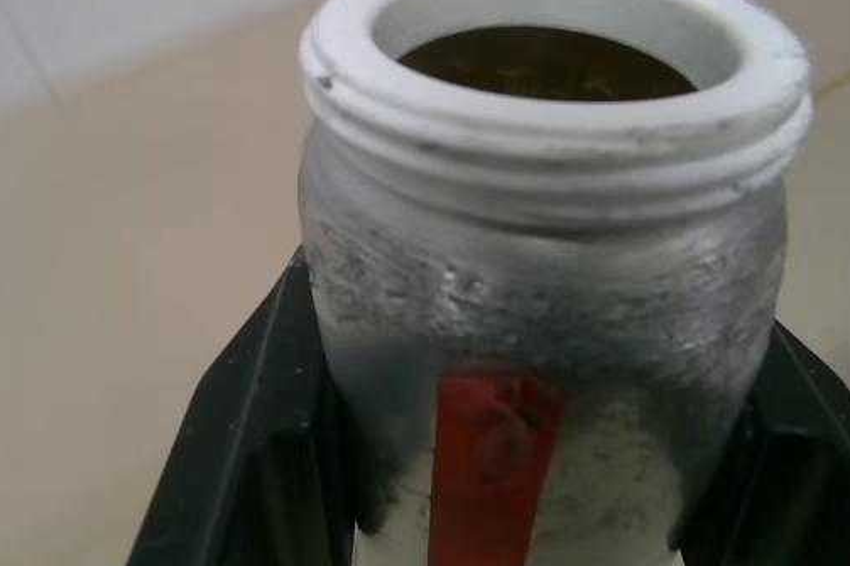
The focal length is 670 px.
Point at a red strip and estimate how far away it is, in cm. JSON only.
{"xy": [475, 556], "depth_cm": 6.4}
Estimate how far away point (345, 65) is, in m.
0.054
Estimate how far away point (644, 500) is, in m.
0.062
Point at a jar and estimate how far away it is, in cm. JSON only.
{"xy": [570, 261], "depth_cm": 5.2}
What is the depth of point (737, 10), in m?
0.061
